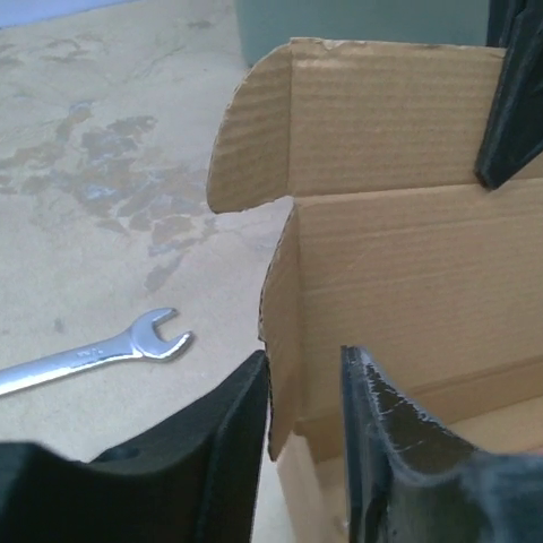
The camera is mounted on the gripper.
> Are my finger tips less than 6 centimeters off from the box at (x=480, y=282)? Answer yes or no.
no
